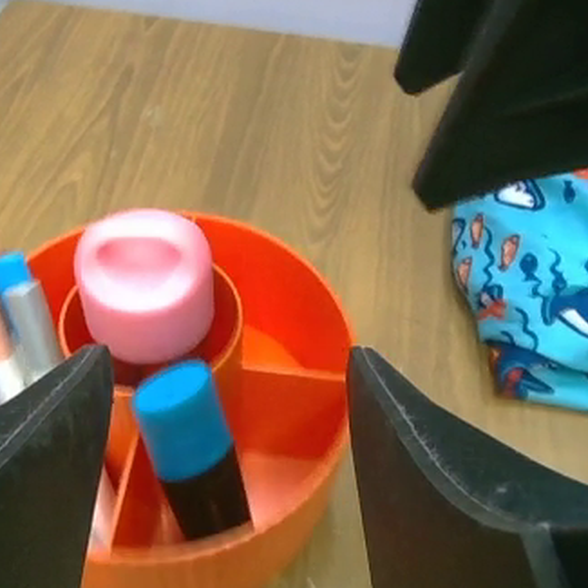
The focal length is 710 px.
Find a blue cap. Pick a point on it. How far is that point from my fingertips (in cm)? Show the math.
Where the fingertips would meet: pixel (229, 364), depth ≈ 14.9 cm
Blue cap: pixel (180, 418), depth ≈ 21.0 cm
Forward = object depth - fingertip depth = 21.0 - 14.9 = 6.1 cm
Right of the fingertips ≈ -1.7 cm
Down from the fingertips ≈ 2.4 cm
Total distance = sqrt(forward^2 + right^2 + down^2) = sqrt(6.1^2 + (-1.7)^2 + 2.4^2) = 6.8 cm
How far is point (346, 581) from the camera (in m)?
0.303
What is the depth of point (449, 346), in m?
0.383
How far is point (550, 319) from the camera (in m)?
0.353
